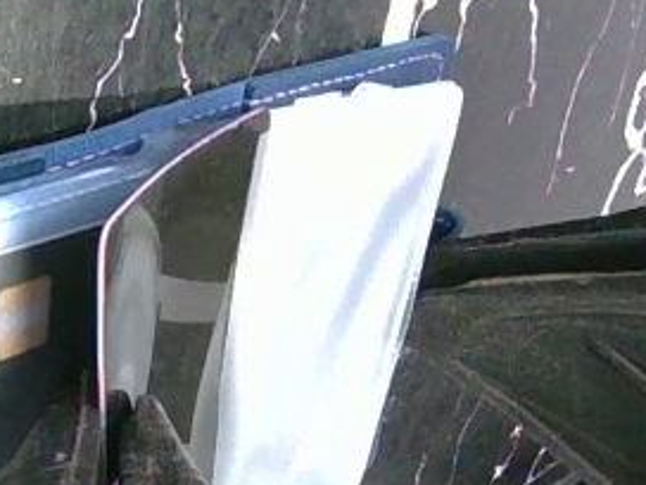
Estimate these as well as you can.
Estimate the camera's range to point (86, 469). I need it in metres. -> It's about 0.109 m away.
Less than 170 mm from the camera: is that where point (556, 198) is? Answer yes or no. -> No
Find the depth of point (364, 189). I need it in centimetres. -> 18.7 cm from the camera.
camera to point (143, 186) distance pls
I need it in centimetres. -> About 14.1 cm from the camera.
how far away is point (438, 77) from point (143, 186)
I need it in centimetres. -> I get 8.5 cm.
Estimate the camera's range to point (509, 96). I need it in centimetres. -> Depth: 24.2 cm.
